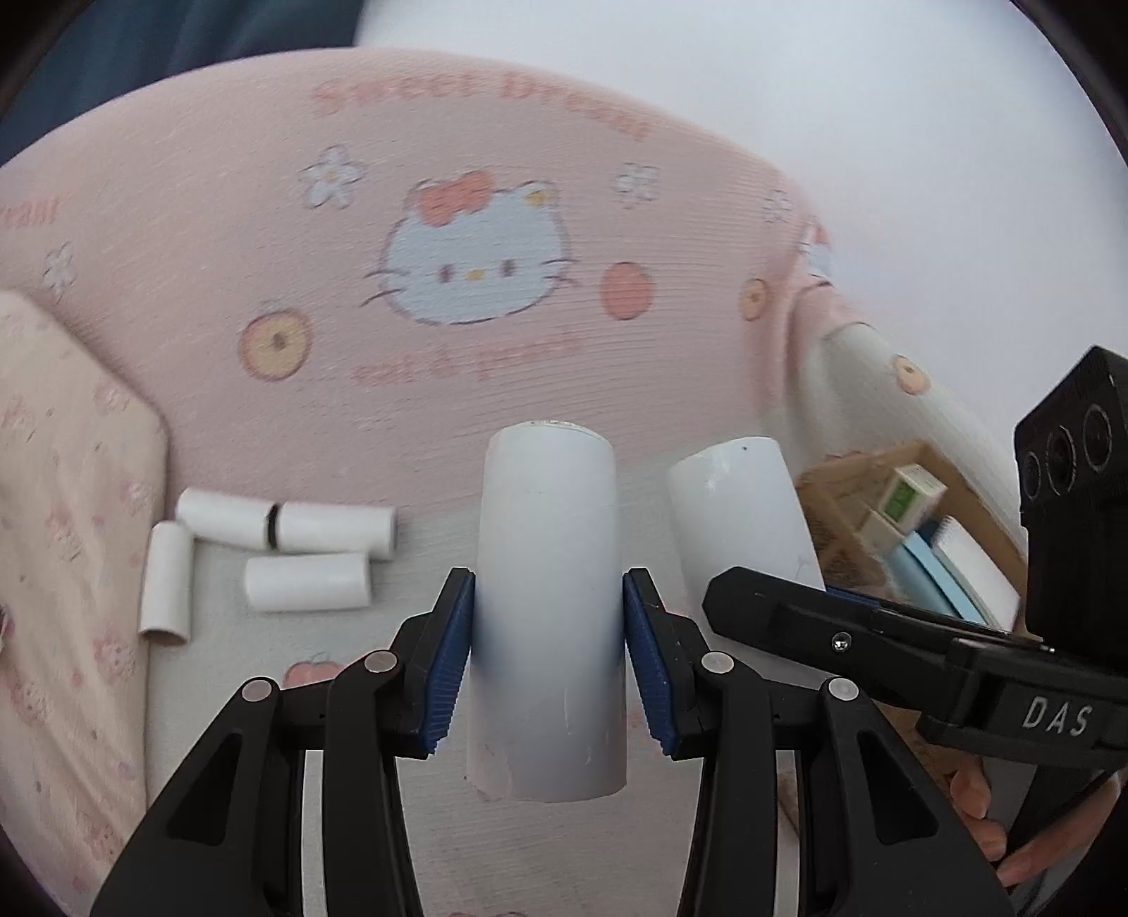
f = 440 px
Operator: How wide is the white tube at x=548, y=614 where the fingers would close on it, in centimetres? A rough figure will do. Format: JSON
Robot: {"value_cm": 4}
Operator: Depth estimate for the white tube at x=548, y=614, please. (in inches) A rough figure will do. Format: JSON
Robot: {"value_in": 4}
